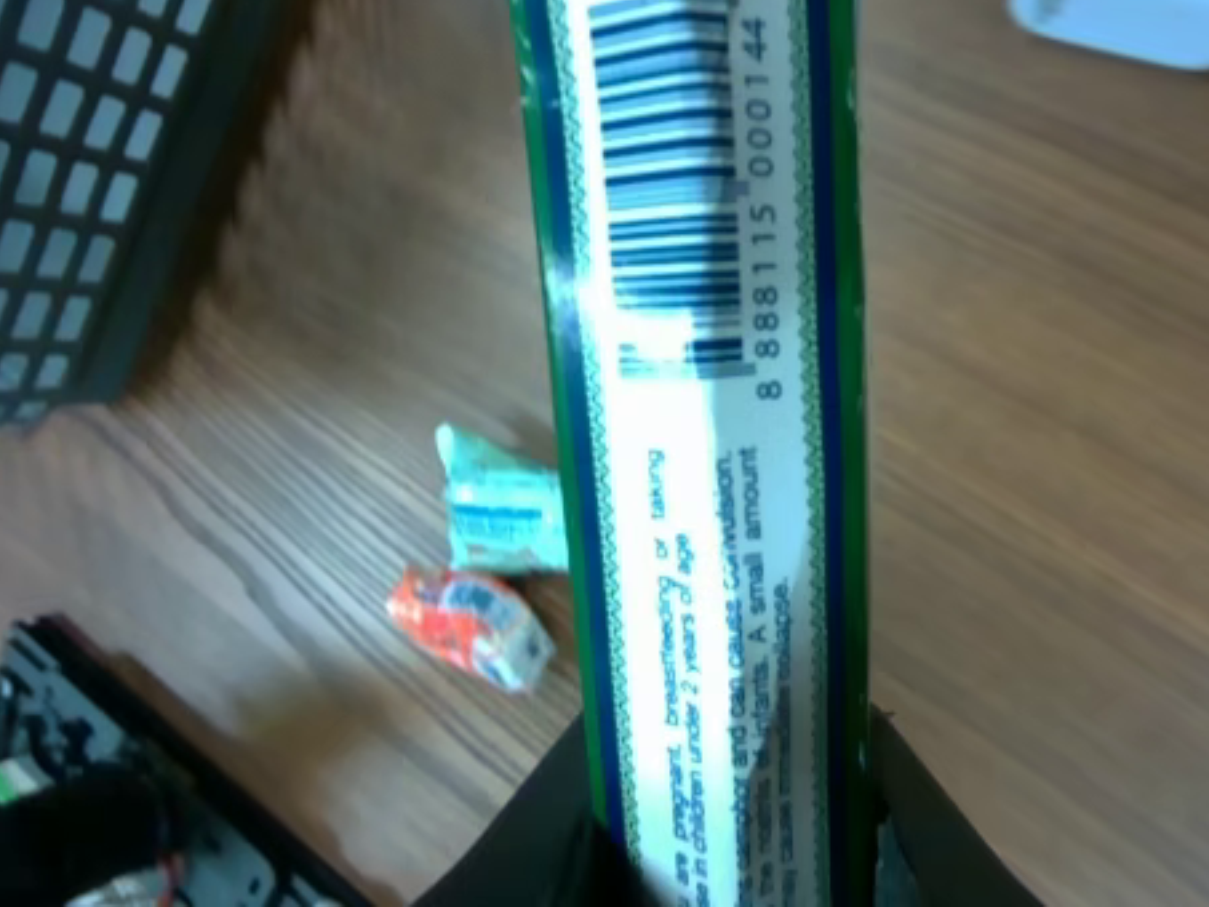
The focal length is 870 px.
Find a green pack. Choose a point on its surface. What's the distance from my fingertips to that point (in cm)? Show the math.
Where the fingertips would meet: at (734, 742), depth ≈ 9.5 cm
Green pack: at (687, 70), depth ≈ 5.2 cm
Forward = object depth − fingertip depth = 5.2 − 9.5 = -4.3 cm
Right of the fingertips ≈ -0.3 cm
Down from the fingertips ≈ -5.6 cm
Straight-line distance = √(forward² + right² + down²) = √((-4.3)² + (-0.3)² + (-5.6)²) = 7.1 cm
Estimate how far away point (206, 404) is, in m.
0.504
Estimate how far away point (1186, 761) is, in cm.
35.3
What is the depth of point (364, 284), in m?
0.471
